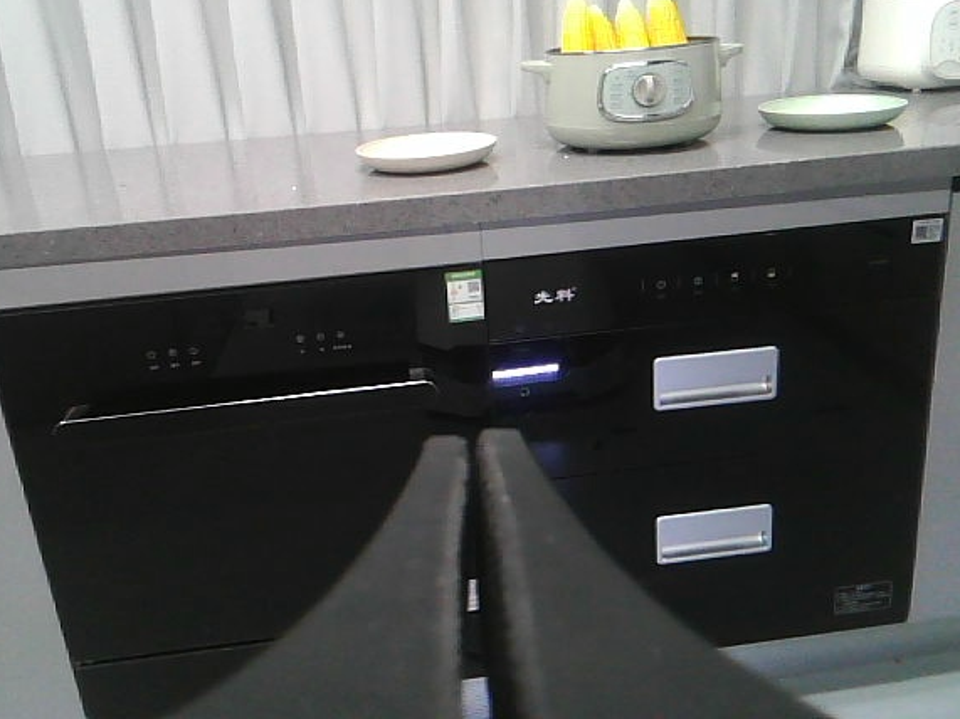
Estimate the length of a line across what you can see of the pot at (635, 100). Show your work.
Physical size ≈ 12.1 cm
Edge pixels: (631, 49), (639, 146)
Apparent size = √((639 − 631)² + (146 − 49)²) = 97 px
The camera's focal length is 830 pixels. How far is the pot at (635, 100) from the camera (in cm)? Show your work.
Distance = focal length × physical size ÷ apparent size = 830 × 12.1 ÷ 97 = 103.5 cm
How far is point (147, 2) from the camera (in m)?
1.469
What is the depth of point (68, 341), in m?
0.978
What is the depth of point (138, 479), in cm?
103.5
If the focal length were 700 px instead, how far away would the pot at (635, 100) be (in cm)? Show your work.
Distance = focal length × physical size ÷ apparent size = 700 × 12.1 ÷ 97 = 87.3 cm
